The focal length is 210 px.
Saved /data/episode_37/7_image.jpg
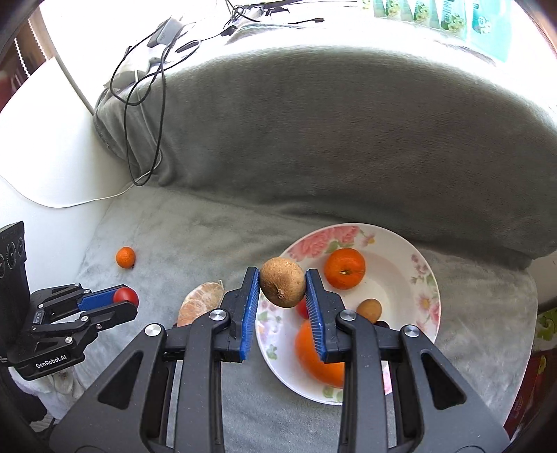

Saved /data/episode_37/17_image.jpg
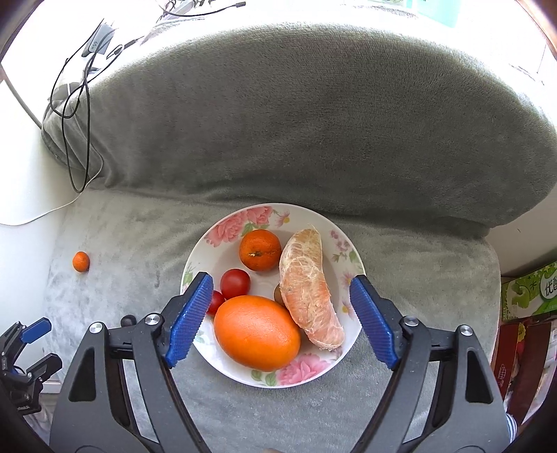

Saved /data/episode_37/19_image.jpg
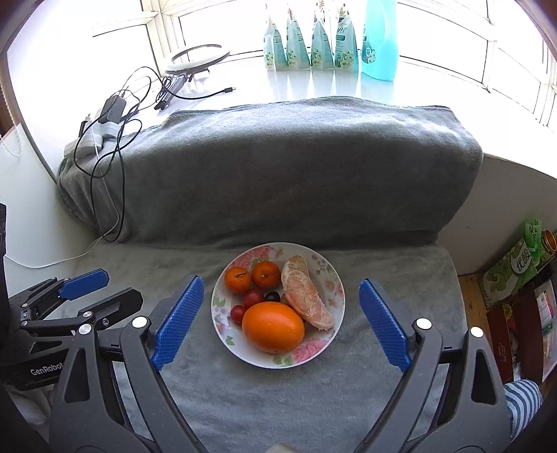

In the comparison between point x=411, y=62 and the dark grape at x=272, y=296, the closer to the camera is the dark grape at x=272, y=296.
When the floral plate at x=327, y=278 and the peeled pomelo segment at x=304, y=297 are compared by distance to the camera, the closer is the peeled pomelo segment.
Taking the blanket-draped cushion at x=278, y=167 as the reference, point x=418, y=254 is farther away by 54 mm.
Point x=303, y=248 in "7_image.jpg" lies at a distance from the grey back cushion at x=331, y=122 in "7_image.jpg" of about 126 mm.
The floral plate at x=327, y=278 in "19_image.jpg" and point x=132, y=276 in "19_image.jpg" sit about 362 mm from each other.
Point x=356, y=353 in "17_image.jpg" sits 172 mm from the camera.
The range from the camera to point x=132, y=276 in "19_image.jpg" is 341 mm.
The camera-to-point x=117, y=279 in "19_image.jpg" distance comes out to 336 mm.
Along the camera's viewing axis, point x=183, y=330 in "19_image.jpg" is 81 mm out.
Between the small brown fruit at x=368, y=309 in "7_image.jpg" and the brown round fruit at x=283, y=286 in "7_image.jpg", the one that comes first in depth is the brown round fruit.
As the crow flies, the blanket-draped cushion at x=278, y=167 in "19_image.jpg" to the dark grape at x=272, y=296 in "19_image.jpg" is 170 mm.
